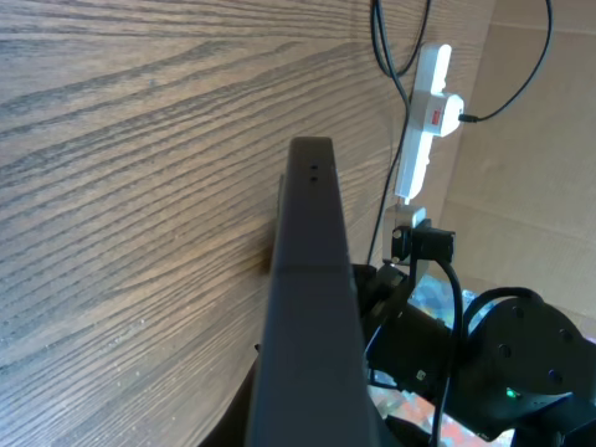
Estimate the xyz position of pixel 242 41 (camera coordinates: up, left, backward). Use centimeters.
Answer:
(10.5, 3.2, -23.4)

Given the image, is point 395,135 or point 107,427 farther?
point 395,135

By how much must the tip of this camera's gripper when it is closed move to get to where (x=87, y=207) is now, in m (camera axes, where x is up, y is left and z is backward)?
(0.041, 0.097, -0.090)

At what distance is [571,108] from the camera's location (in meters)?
0.75

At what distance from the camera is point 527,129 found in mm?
801

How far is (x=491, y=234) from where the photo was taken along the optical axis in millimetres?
913

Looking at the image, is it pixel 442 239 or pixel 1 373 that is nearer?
pixel 1 373

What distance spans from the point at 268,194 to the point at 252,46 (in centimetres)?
10.6

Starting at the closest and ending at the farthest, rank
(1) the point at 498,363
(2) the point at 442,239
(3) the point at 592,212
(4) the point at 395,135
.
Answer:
(1) the point at 498,363 → (2) the point at 442,239 → (4) the point at 395,135 → (3) the point at 592,212

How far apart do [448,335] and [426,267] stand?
2.08 inches

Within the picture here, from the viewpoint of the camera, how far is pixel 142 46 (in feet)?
0.60

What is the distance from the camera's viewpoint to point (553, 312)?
0.24 meters

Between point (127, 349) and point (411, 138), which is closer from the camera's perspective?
point (127, 349)

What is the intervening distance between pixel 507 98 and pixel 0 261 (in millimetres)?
883

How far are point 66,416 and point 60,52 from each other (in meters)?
0.18

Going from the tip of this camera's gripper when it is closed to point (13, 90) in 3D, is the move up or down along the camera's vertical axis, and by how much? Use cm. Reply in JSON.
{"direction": "up", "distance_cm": 8.2}

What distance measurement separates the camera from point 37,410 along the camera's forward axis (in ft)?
0.64

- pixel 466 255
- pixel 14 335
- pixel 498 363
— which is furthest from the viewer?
pixel 466 255

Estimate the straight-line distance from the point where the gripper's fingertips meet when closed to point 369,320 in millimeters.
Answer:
201

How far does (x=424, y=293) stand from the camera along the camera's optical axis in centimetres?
103.0

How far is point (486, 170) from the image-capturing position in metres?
0.87

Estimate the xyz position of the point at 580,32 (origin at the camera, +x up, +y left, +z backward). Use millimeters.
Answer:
(343, -509, -706)

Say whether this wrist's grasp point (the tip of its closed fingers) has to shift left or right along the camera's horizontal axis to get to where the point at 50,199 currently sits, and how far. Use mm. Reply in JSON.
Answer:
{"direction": "left", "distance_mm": 105}

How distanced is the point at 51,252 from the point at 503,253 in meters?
0.94

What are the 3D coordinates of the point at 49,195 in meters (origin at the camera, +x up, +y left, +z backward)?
(0.012, 0.103, -0.169)

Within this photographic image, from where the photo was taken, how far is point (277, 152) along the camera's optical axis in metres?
0.30

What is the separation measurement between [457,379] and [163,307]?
0.20m
